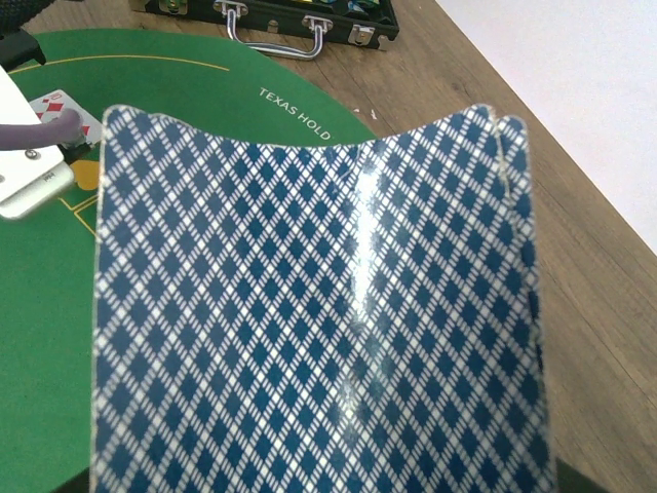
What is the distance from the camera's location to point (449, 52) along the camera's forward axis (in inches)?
21.28

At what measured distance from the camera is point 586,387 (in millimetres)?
366

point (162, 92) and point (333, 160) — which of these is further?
point (162, 92)

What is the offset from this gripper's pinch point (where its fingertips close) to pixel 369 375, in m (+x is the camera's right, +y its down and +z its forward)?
(0.004, -0.016, -0.039)

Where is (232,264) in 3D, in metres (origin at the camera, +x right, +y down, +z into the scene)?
(-0.014, 0.003, 0.058)

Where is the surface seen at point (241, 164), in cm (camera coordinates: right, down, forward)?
(-1.3, -1.3, 6.2)

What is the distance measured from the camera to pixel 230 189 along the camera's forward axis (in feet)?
0.199

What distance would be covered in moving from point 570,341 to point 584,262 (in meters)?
0.104

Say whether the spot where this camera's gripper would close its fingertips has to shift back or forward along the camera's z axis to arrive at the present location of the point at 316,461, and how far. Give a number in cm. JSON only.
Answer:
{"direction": "back", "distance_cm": 4.1}

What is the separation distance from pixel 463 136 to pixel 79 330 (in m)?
0.288

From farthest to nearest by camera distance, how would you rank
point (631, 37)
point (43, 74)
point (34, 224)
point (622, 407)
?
point (631, 37), point (622, 407), point (43, 74), point (34, 224)

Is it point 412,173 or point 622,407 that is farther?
point 622,407

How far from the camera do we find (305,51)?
0.457 metres

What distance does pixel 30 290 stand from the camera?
0.879 ft

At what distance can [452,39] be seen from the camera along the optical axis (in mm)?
559

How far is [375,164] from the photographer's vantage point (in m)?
0.064

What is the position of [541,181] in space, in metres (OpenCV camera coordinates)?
(0.259, -0.078, 0.478)

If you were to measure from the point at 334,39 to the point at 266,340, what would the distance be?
0.489m

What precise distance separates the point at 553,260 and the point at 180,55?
44.1 centimetres

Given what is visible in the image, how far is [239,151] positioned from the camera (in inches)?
2.48

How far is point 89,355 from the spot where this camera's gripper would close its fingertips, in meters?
0.233

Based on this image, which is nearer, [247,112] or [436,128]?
[436,128]

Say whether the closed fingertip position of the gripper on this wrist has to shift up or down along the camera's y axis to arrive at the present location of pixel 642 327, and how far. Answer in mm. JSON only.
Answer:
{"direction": "down", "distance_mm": 51}

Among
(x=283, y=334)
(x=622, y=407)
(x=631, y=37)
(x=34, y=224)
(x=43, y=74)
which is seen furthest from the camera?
(x=631, y=37)

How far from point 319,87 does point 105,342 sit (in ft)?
1.417

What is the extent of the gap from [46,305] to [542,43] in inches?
23.26

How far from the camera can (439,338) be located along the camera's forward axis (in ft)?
0.181
